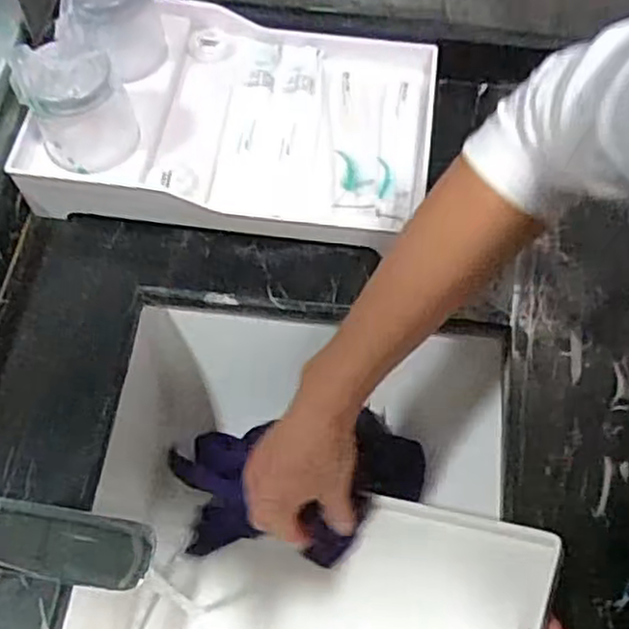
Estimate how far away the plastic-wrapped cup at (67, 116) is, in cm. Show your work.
Opposite edges: (45, 44), (111, 169)
Actual size ≈ 11.3 cm
Size in the image = sqrt((111 - 45)^2 + (169 - 44)^2) = 141 px
Focal length ≈ 710 px
Depth = focal length * actual size / size in the image = 710 * 11.3 / 141 = 56.9 cm
